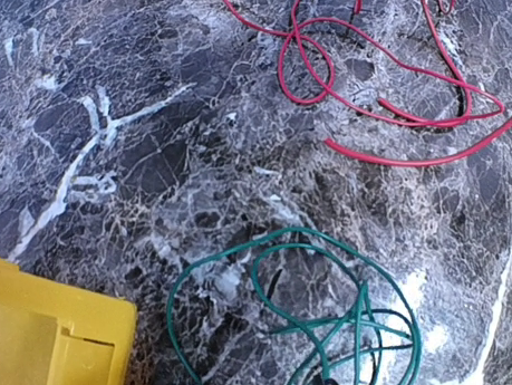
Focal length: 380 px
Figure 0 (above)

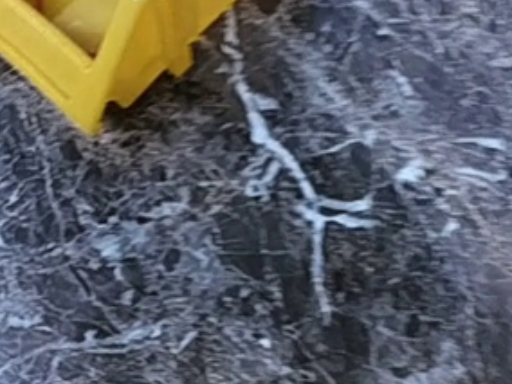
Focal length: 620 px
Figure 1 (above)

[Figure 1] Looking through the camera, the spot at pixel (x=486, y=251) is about 261 millimetres away.
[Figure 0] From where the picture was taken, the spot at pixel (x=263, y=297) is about 156 millimetres away.
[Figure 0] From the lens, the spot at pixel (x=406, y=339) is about 157 millimetres away.
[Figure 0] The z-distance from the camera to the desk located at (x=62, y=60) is 180 millimetres.
